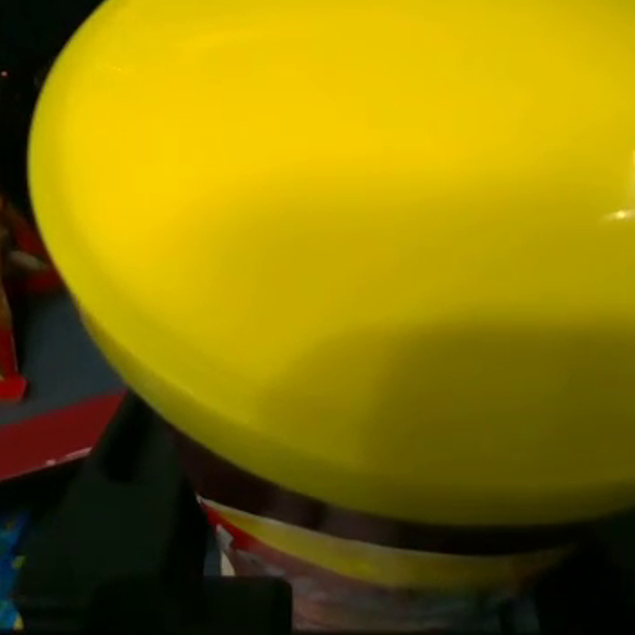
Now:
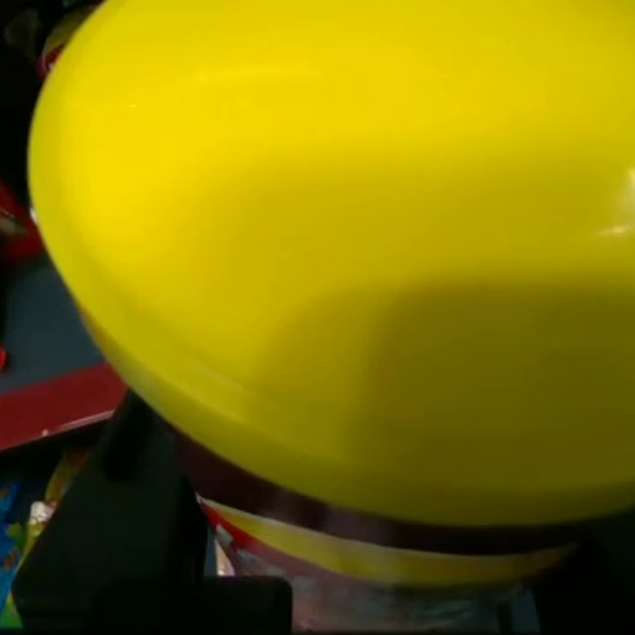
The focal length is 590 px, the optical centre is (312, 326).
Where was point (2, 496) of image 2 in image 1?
[10, 529]
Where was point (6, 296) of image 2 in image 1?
[26, 327]
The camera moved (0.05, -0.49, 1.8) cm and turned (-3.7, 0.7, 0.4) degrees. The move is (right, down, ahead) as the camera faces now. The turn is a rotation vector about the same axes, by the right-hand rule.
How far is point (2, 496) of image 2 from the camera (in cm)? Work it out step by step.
Same point in image 1: (10, 529)
Lens distortion: small
With the camera's turn undone = (10, 529) rotated by (3.7, -0.7, -0.4) degrees = (8, 490)
Shift in x = 8 - 2 = 6 px, too small to triangulate
Estimated depth ≈ 84.7 cm
